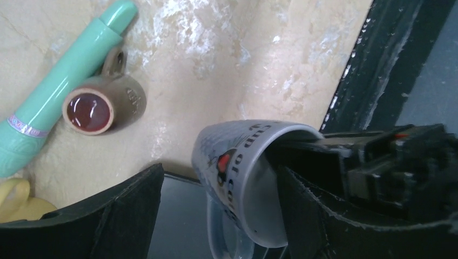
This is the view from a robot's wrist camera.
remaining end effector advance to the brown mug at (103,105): 69 millimetres.
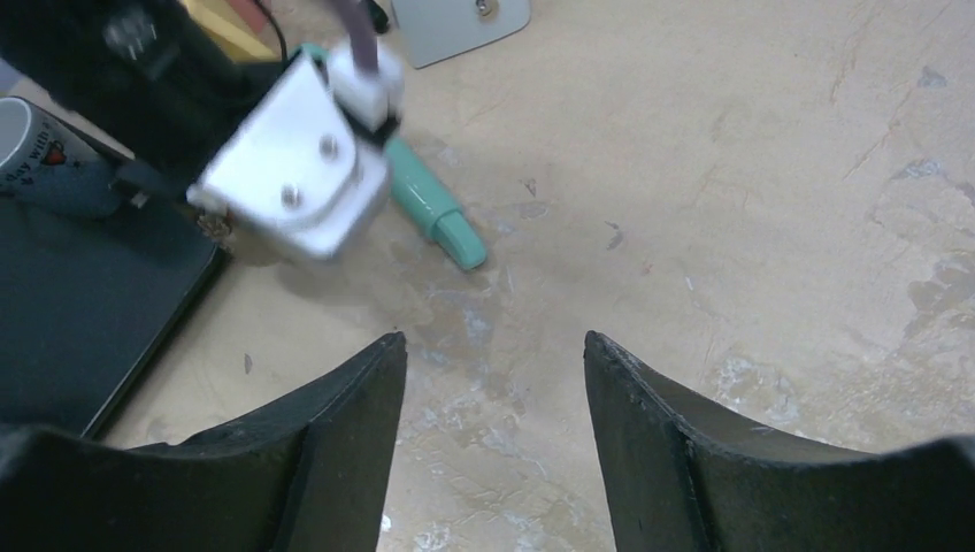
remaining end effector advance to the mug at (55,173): 229 millimetres.
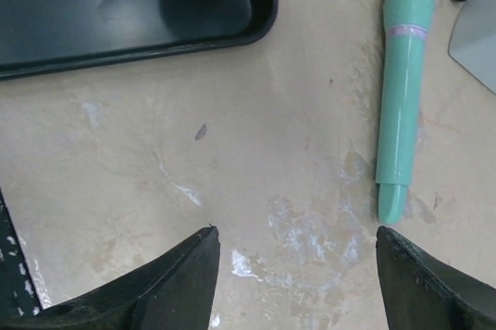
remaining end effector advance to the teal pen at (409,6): 270 millimetres.
